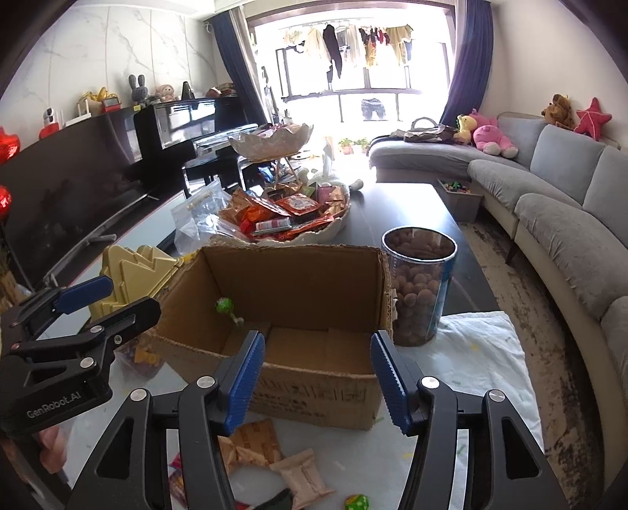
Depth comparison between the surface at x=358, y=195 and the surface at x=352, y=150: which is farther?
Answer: The surface at x=352, y=150.
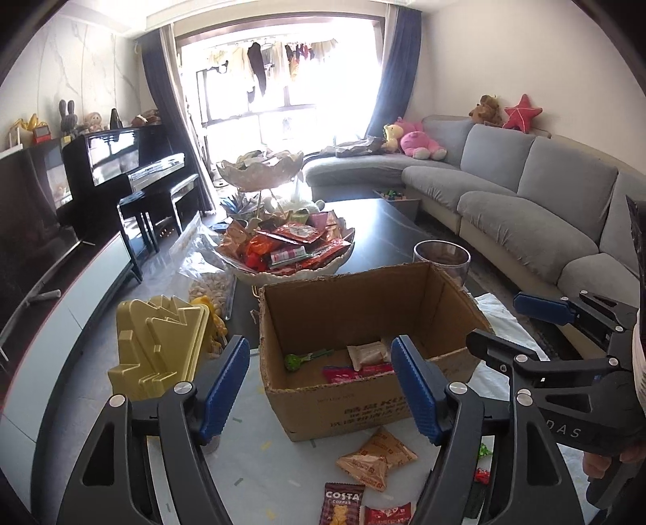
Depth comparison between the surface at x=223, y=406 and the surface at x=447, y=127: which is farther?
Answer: The surface at x=447, y=127.
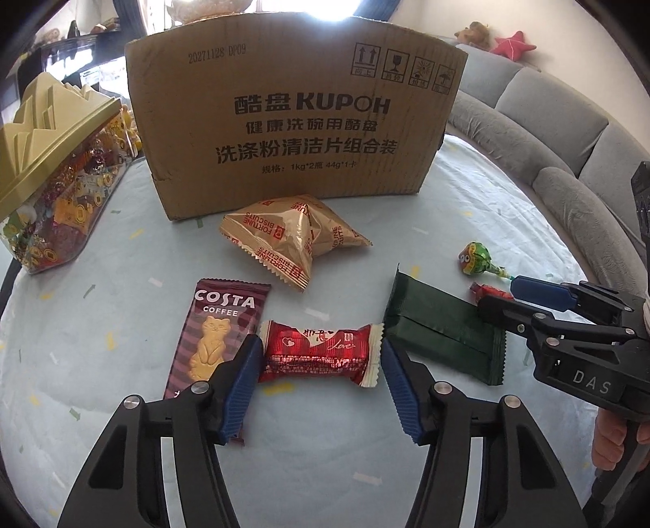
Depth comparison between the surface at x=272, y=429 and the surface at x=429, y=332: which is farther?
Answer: The surface at x=429, y=332.
